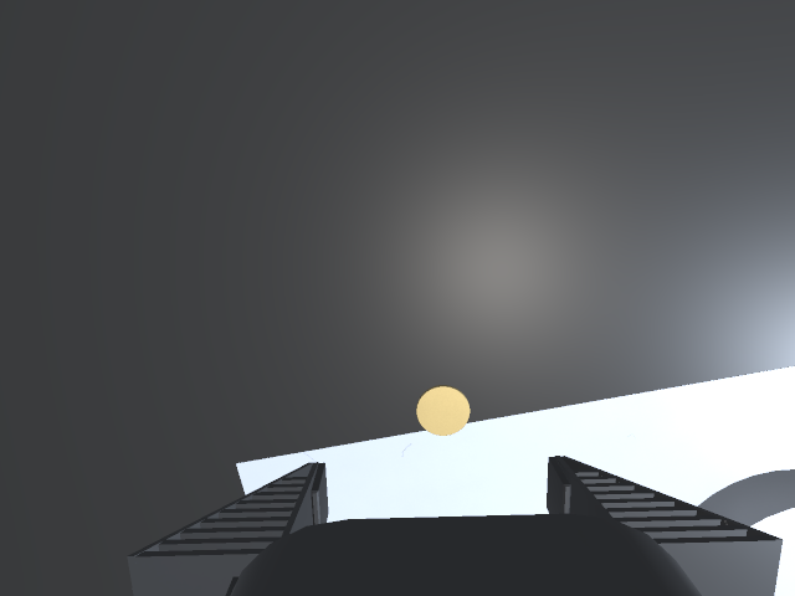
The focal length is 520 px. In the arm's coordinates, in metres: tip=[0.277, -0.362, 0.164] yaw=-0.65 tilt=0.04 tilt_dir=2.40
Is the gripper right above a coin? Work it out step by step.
Coin: at (442, 410)
Spot straight below the gripper: (431, 392)
Error right in the picture ≈ 0.005 m
Error up in the picture ≈ -0.009 m
Picture right, in the arm's axes = (cos(yaw), sin(yaw)) = (cos(-0.65), sin(-0.65)) = (0.796, -0.605)
Picture up, in the arm's axes = (-sin(yaw), cos(yaw)) = (0.605, 0.796)
Move = error right · picture right + error up · picture up = 0.005 · (0.796, -0.605) + (-0.009) · (0.605, 0.796) = (-0.001, -0.010) m
Target = tip + move = (0.277, -0.362) + (-0.001, -0.010) = (0.276, -0.372) m
Distance to move = √((-0.001)² + (-0.010)²) = 0.010 m
Lined up (within 0.02 m)? 0.010 < 0.02, so yes
